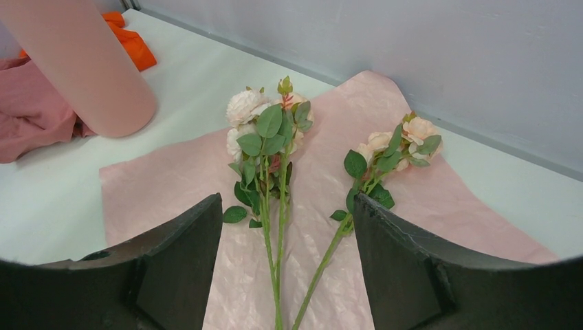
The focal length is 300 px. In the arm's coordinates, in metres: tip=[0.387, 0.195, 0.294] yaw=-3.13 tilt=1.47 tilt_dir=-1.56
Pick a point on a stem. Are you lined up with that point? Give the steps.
Stem: at (341, 234)
Going straight down, the gripper lands at: (291, 298)
Gap right in the picture ≈ 0.070 m
Gap up in the picture ≈ 0.079 m
Picture right, in the arm's axes = (cos(yaw), sin(yaw)) = (cos(-3.13), sin(-3.13)) = (-1.000, -0.012)
Picture up, in the arm's axes = (-sin(yaw), cos(yaw)) = (0.012, -1.000)
Move = gap right × picture right + gap up × picture up = 0.070 × (-1.000, -0.012) + 0.079 × (0.012, -1.000) = (-0.069, -0.080) m
Goal = tip + move = (0.387, 0.195) + (-0.069, -0.080) = (0.318, 0.115) m
Length of the move = √((-0.069)² + (-0.080)²) = 0.106 m
Lined up (within 0.02 m)? 0.106 ≥ 0.02, so no
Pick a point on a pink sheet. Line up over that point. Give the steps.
Pink sheet: at (155, 185)
Going straight down, the gripper lands at: (291, 298)
Gap right in the picture ≈ -0.216 m
Gap up in the picture ≈ 0.168 m
Picture right, in the arm's axes = (cos(yaw), sin(yaw)) = (cos(-3.13), sin(-3.13)) = (-1.000, -0.012)
Picture up, in the arm's axes = (-sin(yaw), cos(yaw)) = (0.012, -1.000)
Move = gap right × picture right + gap up × picture up = -0.216 × (-1.000, -0.012) + 0.168 × (0.012, -1.000) = (0.218, -0.165) m
Goal = tip + move = (0.387, 0.195) + (0.218, -0.165) = (0.605, 0.030) m
Length of the move = √(0.218² + (-0.165)²) = 0.273 m
Lined up before moving (within 0.02 m)? 0.273 ≥ 0.02, so no
